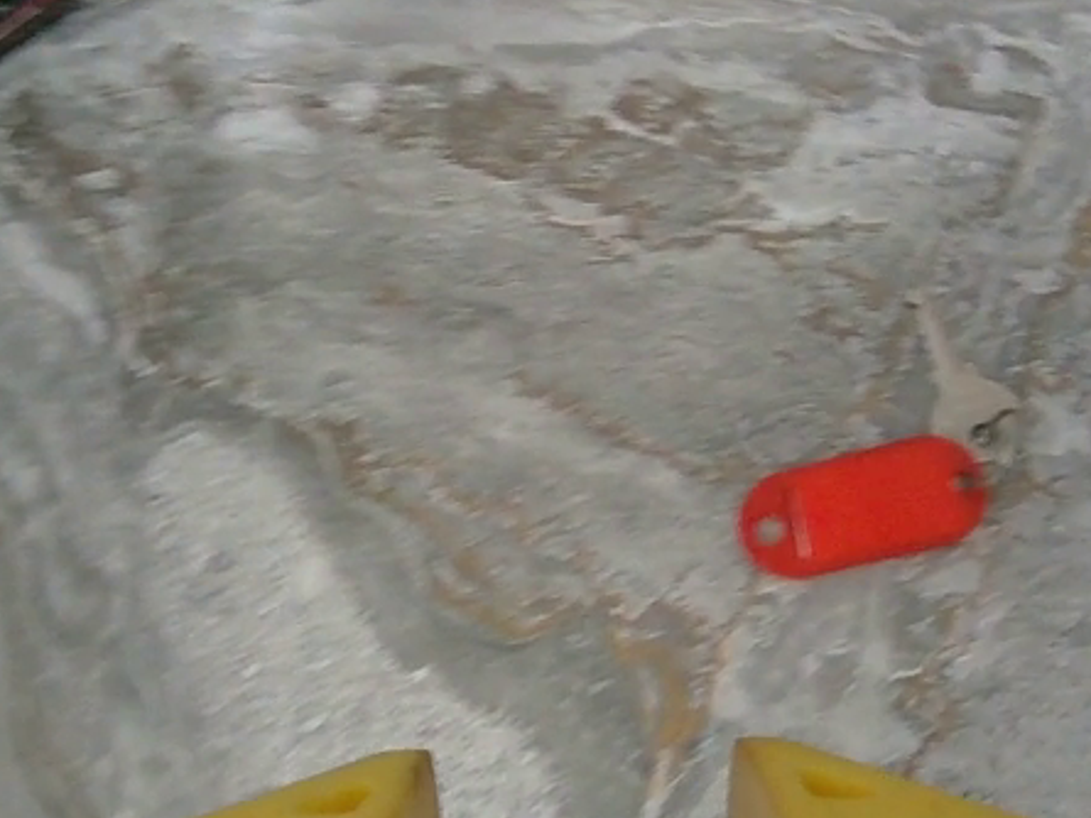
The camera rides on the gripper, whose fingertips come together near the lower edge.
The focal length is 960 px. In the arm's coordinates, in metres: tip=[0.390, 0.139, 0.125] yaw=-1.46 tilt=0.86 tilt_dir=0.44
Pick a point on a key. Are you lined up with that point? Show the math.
Key: at (967, 395)
Where the gripper would land if lowered vertically: (774, 783)
Error right in the image ≈ 0.046 m
Error up in the image ≈ 0.073 m
Image right, in the arm's axes = (cos(yaw), sin(yaw)) = (cos(-1.46), sin(-1.46)) = (0.111, -0.994)
Image up, in the arm's axes = (-sin(yaw), cos(yaw)) = (0.994, 0.111)
Move = error right × image right + error up × image up = 0.046 × (0.111, -0.994) + 0.073 × (0.994, 0.111) = (0.078, -0.038) m
Target = tip + move = (0.390, 0.139) + (0.078, -0.038) = (0.468, 0.101) m
Length of the move = √(0.078² + (-0.038)²) = 0.087 m
Lined up (within 0.02 m)? 0.087 ≥ 0.02, so no
